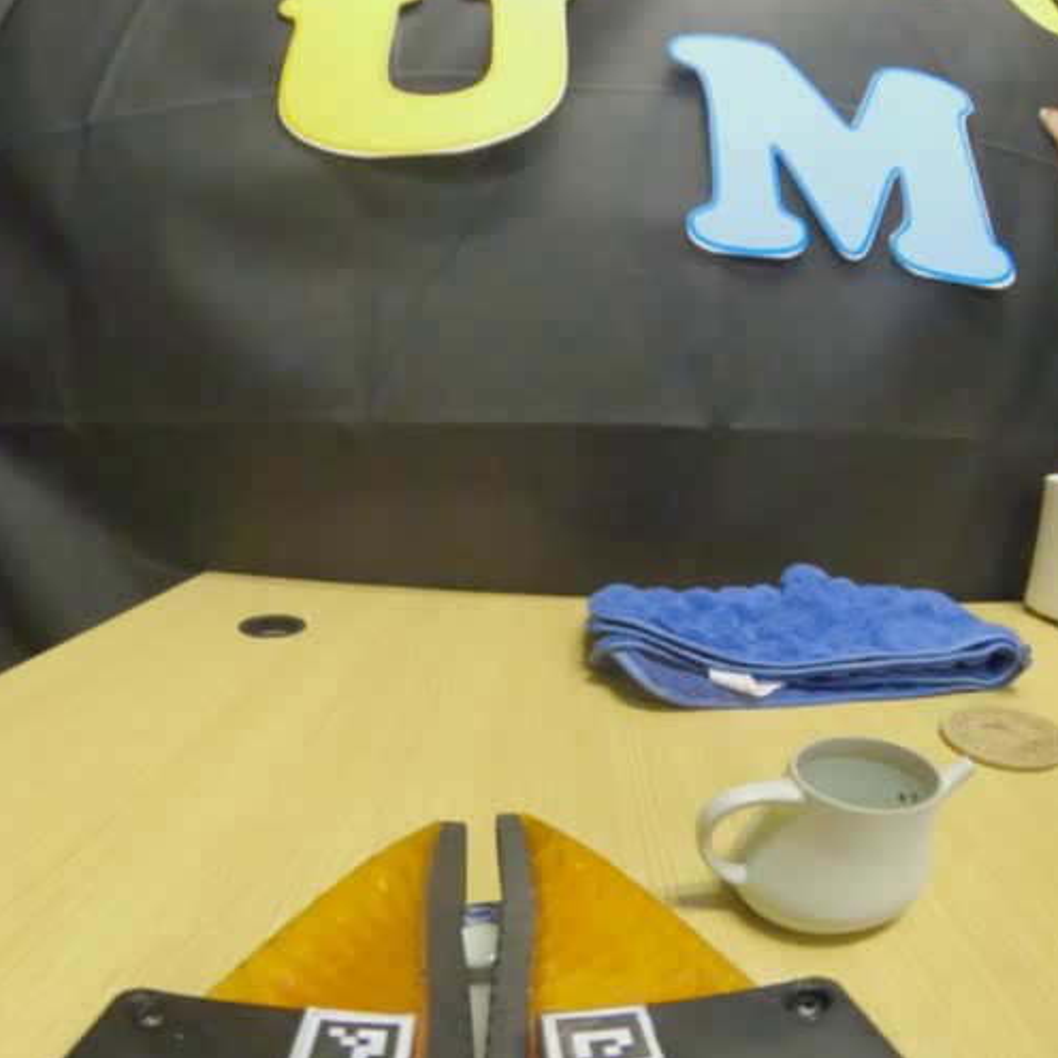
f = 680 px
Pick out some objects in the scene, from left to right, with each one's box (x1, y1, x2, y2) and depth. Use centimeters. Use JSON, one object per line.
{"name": "blue towel", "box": [589, 563, 1030, 708], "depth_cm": 46.2}
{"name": "blue letter M", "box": [668, 34, 1013, 288], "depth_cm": 55.5}
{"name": "white ceramic cup", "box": [698, 738, 975, 934], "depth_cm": 18.8}

